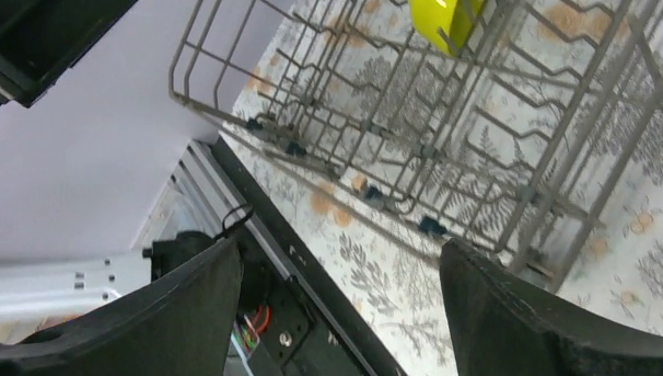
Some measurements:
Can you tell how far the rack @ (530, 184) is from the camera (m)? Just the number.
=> 0.391
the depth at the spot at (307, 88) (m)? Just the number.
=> 0.615
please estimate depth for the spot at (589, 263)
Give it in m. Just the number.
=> 0.355
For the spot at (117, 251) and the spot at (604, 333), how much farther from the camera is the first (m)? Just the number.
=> 0.757
